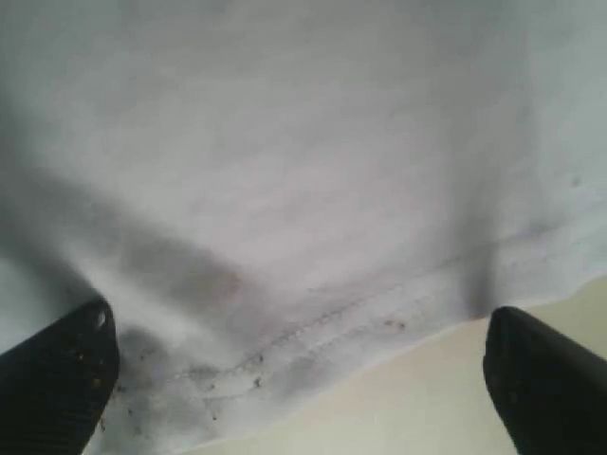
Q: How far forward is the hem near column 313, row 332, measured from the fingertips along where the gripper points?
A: 1.4 cm
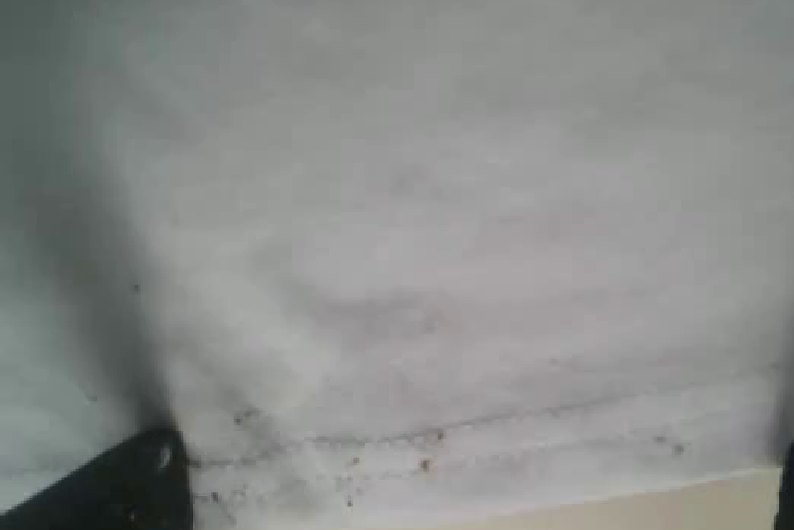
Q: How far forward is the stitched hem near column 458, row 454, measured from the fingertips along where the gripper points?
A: 1.5 cm
